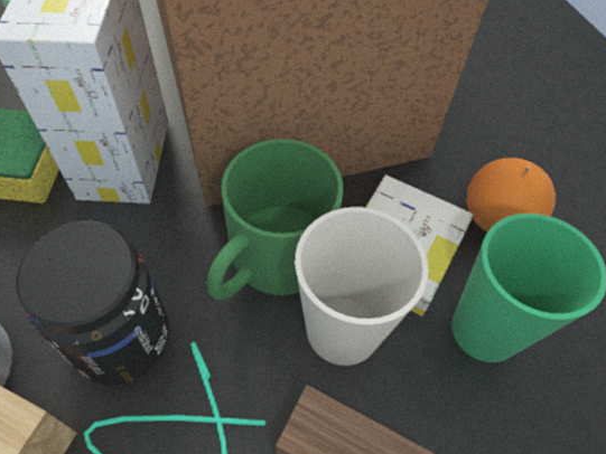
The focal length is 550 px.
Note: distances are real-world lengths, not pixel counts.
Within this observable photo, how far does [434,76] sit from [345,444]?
0.256 metres

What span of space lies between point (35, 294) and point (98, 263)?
3.7 centimetres

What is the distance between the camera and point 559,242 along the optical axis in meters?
0.343

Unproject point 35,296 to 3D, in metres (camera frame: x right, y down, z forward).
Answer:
(-0.146, 0.038, 0.292)

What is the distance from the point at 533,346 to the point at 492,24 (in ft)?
1.142

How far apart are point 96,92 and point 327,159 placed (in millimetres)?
158

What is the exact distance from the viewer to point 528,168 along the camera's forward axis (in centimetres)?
40.2

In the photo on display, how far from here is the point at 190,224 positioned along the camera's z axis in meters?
0.444

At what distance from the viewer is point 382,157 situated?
469 mm

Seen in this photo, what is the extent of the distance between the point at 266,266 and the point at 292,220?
7.6cm

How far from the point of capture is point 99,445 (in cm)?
35.4

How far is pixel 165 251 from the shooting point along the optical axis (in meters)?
0.431

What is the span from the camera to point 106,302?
29.2cm

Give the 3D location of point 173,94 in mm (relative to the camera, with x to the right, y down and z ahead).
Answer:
(-126, -128, 520)

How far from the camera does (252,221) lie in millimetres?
443

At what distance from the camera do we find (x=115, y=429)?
36.0cm

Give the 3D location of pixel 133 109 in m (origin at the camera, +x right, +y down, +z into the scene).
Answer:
(-0.124, -0.087, 0.392)
